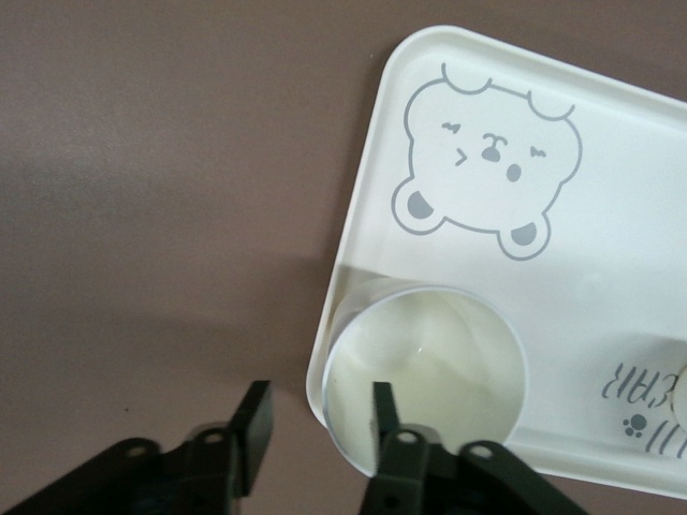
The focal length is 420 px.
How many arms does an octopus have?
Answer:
Eight arms
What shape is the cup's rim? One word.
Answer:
Round
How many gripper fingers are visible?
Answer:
Two fingers
Which has the larger depth value, the spot at pixel x=388, y=493 or the cup @ x=450, y=364?
Answer:
Looks like the cup @ x=450, y=364.
closer to camera: the spot at pixel x=269, y=392 or the spot at pixel x=276, y=50?
Answer:
The spot at pixel x=269, y=392 is closest.
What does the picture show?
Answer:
A black two-fingered gripper reaches toward a white cup on a white tray printed with a cartoon bear, on a brown surface.
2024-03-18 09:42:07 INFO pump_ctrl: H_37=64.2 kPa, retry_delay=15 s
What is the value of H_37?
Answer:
64.2 kPa
